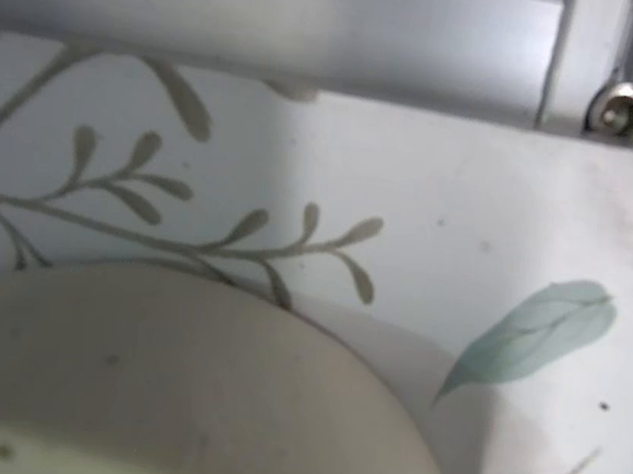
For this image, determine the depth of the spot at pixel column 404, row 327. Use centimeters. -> About 8.3 cm from the camera.
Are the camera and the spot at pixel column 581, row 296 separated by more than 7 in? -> no
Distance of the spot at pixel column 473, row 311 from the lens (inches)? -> Its depth is about 3.1 in.
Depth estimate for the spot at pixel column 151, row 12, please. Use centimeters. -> Approximately 9.4 cm.
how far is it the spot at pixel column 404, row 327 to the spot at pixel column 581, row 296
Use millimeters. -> That's roughly 29 mm.
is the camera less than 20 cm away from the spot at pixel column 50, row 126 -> yes
